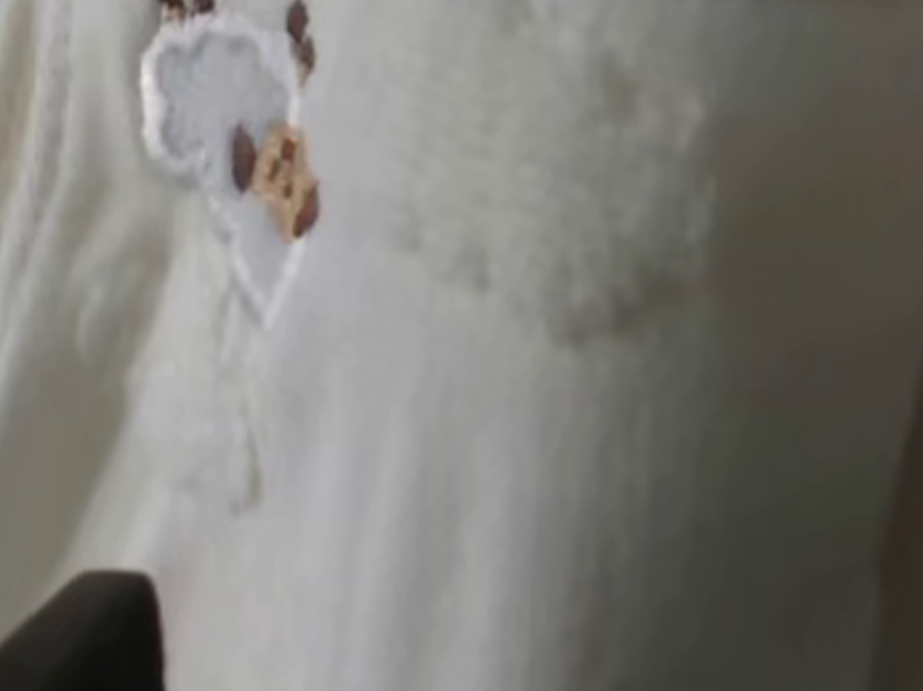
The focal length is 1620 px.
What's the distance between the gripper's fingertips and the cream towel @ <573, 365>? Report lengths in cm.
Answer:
1.9 cm.
